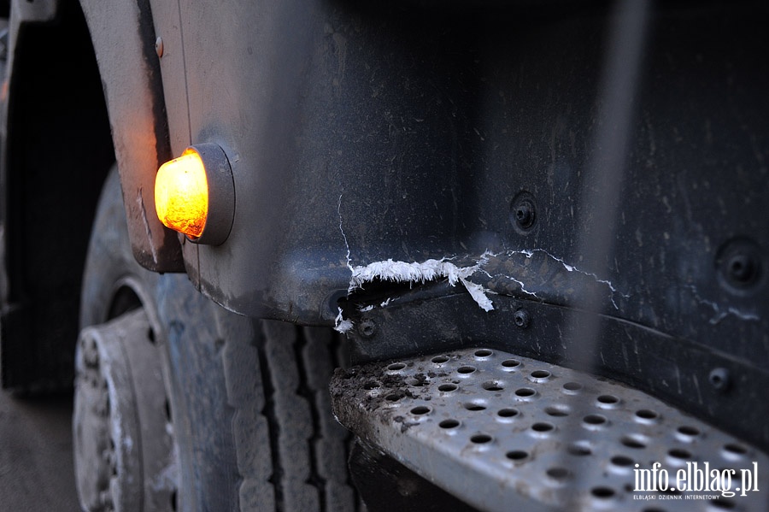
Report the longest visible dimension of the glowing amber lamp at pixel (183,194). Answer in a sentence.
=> The actual length of the glowing amber lamp at pixel (183,194) is close to 8.0 cm.
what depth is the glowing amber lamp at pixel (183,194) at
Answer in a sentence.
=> The camera is separated from the glowing amber lamp at pixel (183,194) by 100.4 cm.
